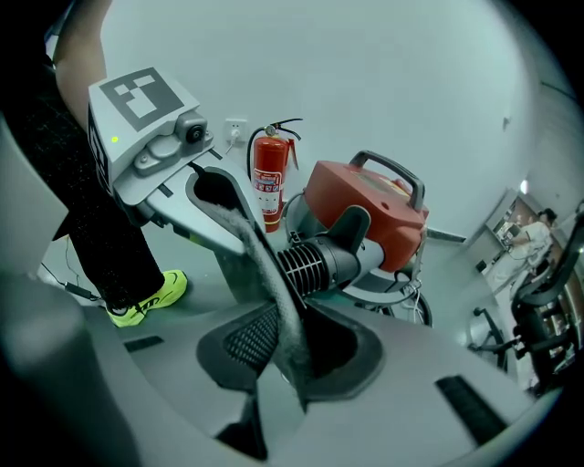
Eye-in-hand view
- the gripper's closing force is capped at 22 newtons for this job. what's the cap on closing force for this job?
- the closing force is capped at 22 newtons.
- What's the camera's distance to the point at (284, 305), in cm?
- roughly 9.6 centimetres
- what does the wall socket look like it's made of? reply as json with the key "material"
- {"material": "plastic"}
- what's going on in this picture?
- it's a fisheye view past a gripper into a pale-walled room, with equipment close by, someone standing on the left and another person in the background on the right.
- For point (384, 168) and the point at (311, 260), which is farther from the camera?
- point (384, 168)
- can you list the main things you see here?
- there's a gripper, a white device with a black and white marker, a fire extinguisher, a red machine with a handle, a wall socket, someone's leg and shoe, a black office chair and a person in the background.
